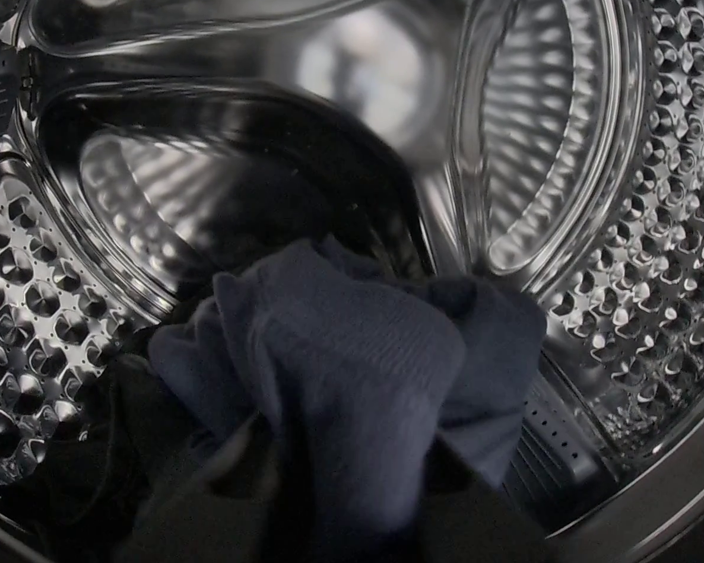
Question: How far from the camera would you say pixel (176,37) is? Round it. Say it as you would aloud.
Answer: twelve centimetres

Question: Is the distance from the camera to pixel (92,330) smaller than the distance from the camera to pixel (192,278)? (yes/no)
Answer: yes

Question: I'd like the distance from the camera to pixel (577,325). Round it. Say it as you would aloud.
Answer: twenty-two centimetres

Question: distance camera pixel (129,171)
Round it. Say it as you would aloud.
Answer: seventeen centimetres

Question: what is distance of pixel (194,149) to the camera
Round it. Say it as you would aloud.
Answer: seventeen centimetres

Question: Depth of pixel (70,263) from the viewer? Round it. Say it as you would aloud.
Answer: seventeen centimetres

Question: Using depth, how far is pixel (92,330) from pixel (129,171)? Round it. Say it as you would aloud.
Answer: twelve centimetres

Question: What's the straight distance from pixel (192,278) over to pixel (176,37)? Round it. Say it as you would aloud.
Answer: eighteen centimetres

